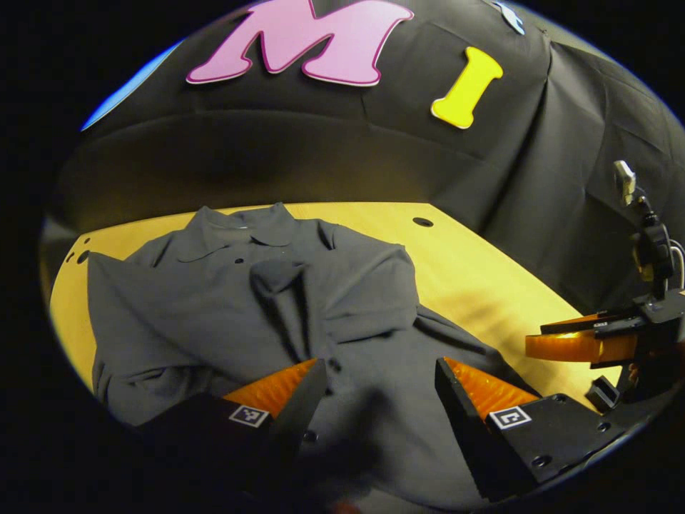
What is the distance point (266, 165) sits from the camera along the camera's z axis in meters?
0.415

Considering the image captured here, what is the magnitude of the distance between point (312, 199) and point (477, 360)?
491 mm

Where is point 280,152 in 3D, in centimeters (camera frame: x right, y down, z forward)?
(-13.2, -23.5, 40.4)

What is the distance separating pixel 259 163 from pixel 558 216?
797 mm

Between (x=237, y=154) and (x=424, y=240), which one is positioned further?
(x=424, y=240)

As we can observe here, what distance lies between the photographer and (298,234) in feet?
1.353

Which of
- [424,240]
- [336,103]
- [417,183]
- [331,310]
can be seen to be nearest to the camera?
[331,310]

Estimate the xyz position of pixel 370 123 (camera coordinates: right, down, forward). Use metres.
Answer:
(0.046, -0.325, 0.409)

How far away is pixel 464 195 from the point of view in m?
0.654

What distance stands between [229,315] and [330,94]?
444mm

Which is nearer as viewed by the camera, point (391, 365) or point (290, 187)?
point (391, 365)

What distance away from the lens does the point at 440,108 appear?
0.403m

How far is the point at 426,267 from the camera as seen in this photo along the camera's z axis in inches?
15.87

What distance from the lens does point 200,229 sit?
353 millimetres

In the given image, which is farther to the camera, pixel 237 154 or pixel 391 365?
pixel 237 154

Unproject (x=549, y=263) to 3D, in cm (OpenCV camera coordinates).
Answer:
(67.4, 2.1, 52.5)

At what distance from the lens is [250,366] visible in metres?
0.175

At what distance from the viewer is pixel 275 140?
1.244ft

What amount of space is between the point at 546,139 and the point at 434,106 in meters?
0.423

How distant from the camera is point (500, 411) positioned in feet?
0.170

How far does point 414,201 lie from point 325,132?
35.7 cm

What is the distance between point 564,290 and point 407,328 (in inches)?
29.30

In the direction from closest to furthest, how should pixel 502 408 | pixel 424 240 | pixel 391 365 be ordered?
pixel 502 408
pixel 391 365
pixel 424 240
